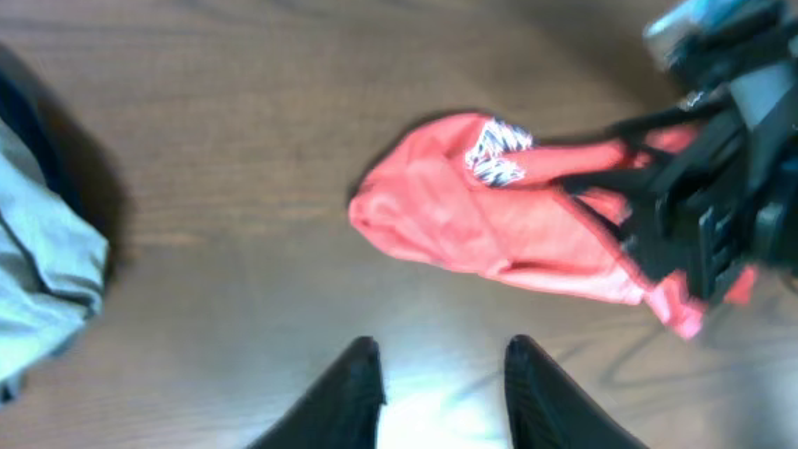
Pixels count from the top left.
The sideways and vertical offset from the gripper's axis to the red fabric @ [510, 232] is 72 mm right and 177 mm down.
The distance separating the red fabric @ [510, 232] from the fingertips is 401 mm.
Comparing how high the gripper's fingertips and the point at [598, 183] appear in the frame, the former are lower.
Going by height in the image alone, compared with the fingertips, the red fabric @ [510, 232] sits higher.
